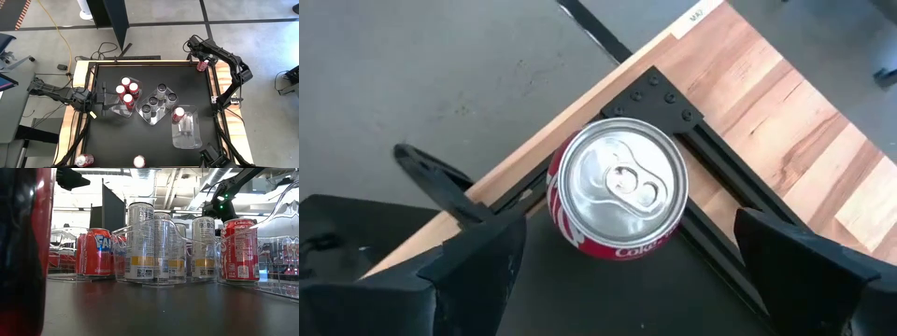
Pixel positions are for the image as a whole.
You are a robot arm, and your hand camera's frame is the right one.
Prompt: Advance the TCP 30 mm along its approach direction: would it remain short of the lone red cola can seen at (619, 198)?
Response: No.

